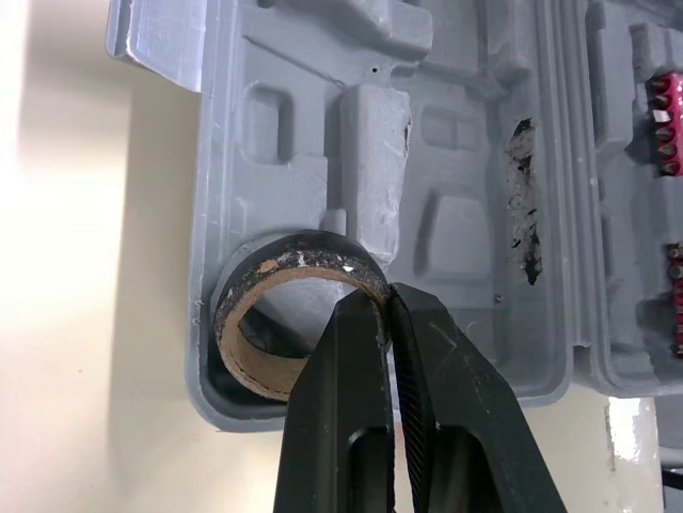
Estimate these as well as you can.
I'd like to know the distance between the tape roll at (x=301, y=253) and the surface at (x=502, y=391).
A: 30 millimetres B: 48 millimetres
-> B
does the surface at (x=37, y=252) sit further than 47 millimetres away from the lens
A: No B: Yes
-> B
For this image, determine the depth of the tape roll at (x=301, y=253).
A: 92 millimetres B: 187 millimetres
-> A
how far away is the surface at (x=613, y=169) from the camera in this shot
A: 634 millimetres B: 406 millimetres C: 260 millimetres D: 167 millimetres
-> D
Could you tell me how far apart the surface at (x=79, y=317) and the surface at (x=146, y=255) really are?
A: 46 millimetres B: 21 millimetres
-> B
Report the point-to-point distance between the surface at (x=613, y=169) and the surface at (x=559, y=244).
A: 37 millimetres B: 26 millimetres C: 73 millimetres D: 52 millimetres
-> D
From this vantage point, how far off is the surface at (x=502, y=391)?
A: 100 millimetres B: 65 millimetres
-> B
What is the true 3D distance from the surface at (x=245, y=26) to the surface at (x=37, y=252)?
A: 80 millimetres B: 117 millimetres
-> A
